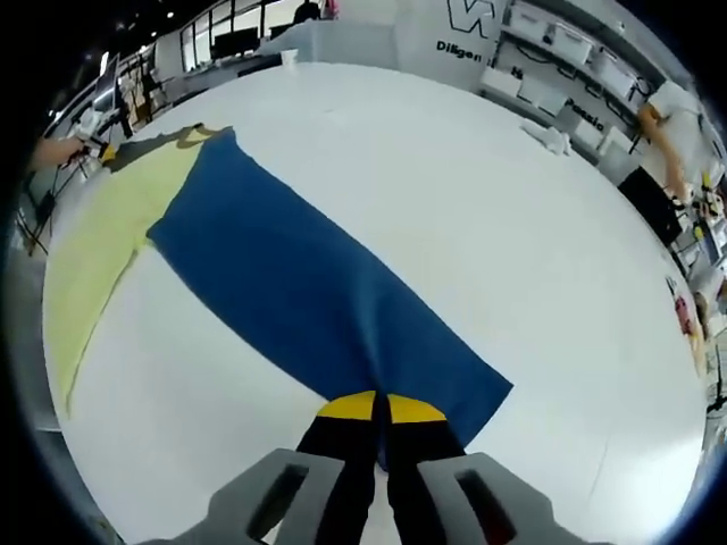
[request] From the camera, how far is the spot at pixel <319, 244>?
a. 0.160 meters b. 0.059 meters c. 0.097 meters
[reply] a. 0.160 meters
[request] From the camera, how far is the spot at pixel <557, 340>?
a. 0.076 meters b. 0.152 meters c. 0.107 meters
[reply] b. 0.152 meters
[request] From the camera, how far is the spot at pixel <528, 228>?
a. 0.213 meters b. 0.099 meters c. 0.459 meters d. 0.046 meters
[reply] a. 0.213 meters
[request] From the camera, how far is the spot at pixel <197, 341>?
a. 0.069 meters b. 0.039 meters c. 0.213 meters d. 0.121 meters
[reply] d. 0.121 meters
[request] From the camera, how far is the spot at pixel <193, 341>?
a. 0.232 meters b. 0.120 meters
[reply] b. 0.120 meters
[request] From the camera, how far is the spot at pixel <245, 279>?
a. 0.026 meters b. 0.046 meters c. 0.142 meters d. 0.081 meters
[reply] c. 0.142 meters
